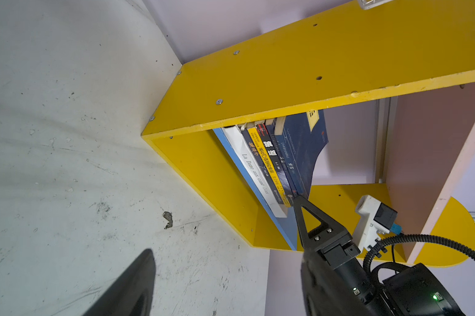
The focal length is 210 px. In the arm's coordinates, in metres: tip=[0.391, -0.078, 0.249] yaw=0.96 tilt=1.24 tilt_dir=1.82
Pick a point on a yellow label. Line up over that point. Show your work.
Yellow label: pixel (261, 150)
Where the gripper would land: (8, 243)
Offset right in the picture: about 0.171 m
Offset up in the picture: about 0.103 m
Picture right, in the arm's axes = (cos(yaw), sin(yaw)) = (cos(0.96), sin(0.96)) = (0.574, 0.819)
Picture up, in the arm's axes = (-sin(yaw), cos(yaw)) = (-0.819, 0.574)
Move = offset right * picture right + offset up * picture up = 0.171 * (0.574, 0.819) + 0.103 * (-0.819, 0.574) = (0.014, 0.199) m
New position = tip + move = (0.391, -0.078) + (0.014, 0.199) = (0.405, 0.121) m
Length of the move = sqrt(0.014^2 + 0.199^2) = 0.199 m
Lined up already (within 0.02 m)? 0.199 >= 0.02, so no
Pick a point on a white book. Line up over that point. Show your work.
White book: pixel (233, 134)
Where the gripper would land: (8, 243)
Offset right in the picture: about 0.140 m
Offset up in the picture: about 0.120 m
Picture right, in the arm's axes = (cos(yaw), sin(yaw)) = (cos(0.96), sin(0.96)) = (0.574, 0.819)
Picture up, in the arm's axes = (-sin(yaw), cos(yaw)) = (-0.819, 0.574)
Move = offset right * picture right + offset up * picture up = 0.140 * (0.574, 0.819) + 0.120 * (-0.819, 0.574) = (-0.018, 0.184) m
New position = tip + move = (0.391, -0.078) + (-0.018, 0.184) = (0.373, 0.106) m
Length of the move = sqrt((-0.018)^2 + 0.184^2) = 0.185 m
Lined up already (within 0.02 m)? 0.185 >= 0.02, so no
